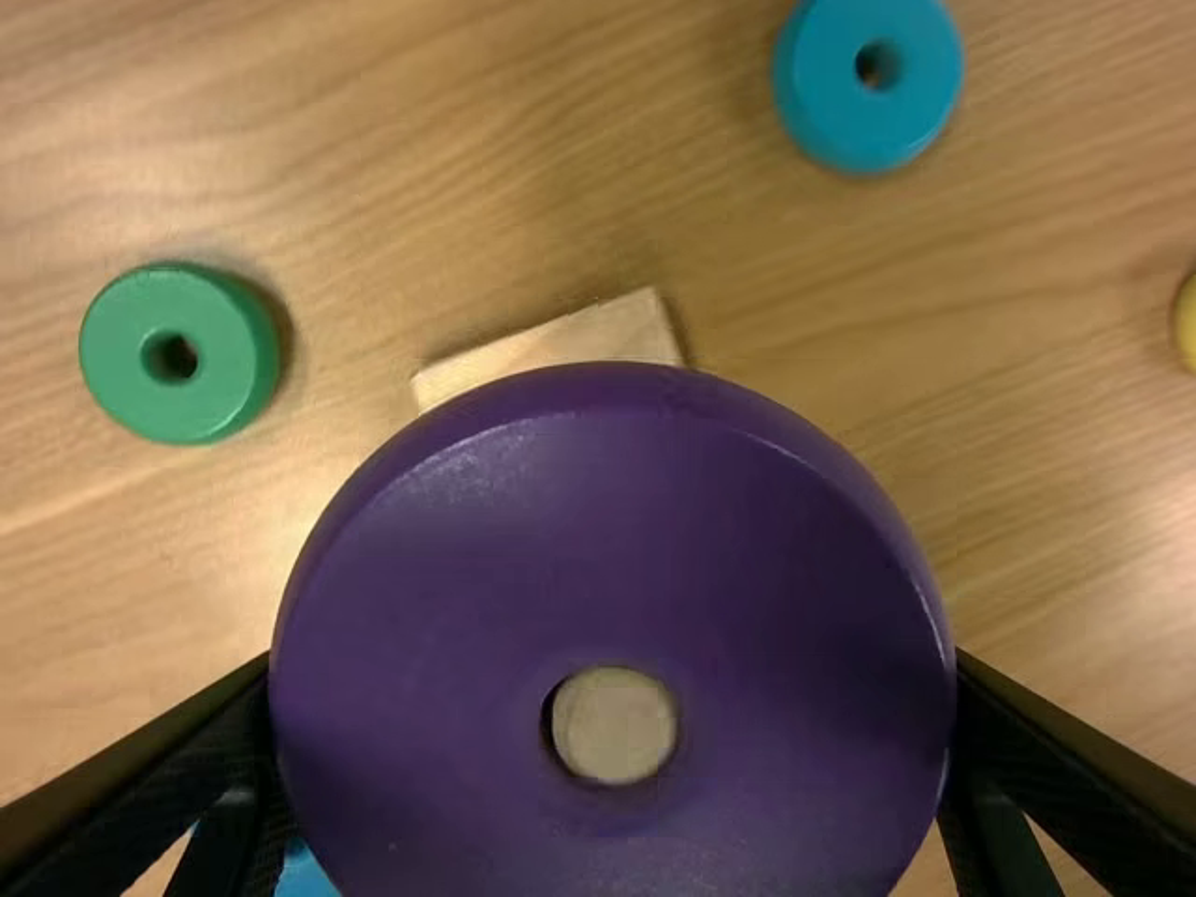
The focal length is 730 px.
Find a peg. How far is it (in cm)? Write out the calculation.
Position in the image: (615, 726)
Endpoints: (550, 726), (677, 726)
Size in pixels = 677 - 550 = 127 px
Physical size ≈ 1.3 cm
Depth = focal length × physical size / size in pixels = 730 × 1.3 / 127 = 7.5 cm
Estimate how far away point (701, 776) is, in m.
0.08
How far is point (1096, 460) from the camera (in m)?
0.29
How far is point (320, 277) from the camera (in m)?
0.24
